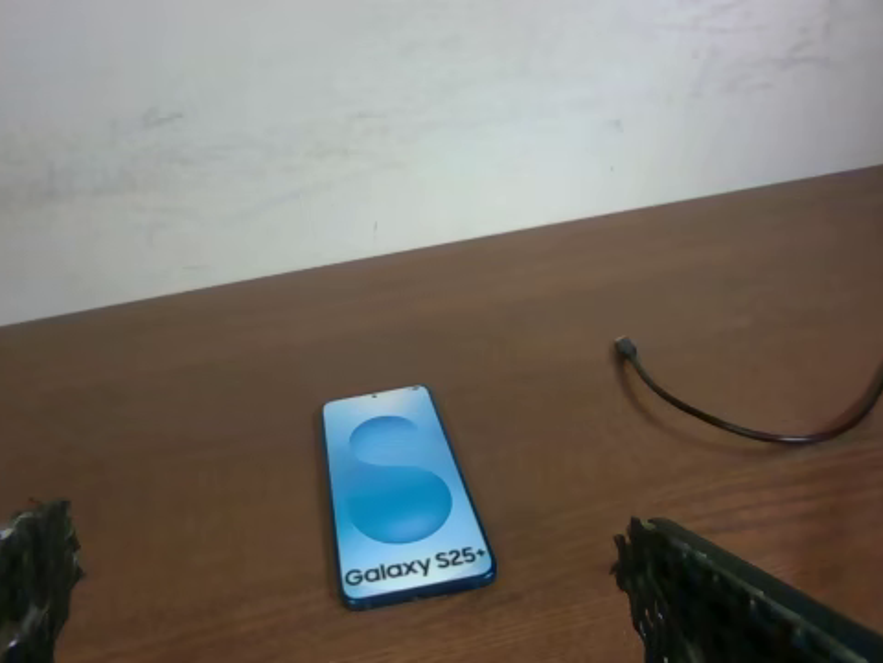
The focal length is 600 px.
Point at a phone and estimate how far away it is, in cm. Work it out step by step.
Pixel: (409, 535)
Endpoints: (333, 507), (463, 483)
Apparent size = sqrt((463 - 333)^2 + (507 - 483)^2) = 132 px
Physical size: about 7.2 cm
Distance = focal length * physical size / apparent size = 600 * 7.2 / 132 = 32.7 cm
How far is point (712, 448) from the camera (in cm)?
34.1
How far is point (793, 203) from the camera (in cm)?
63.2
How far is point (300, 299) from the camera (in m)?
0.570
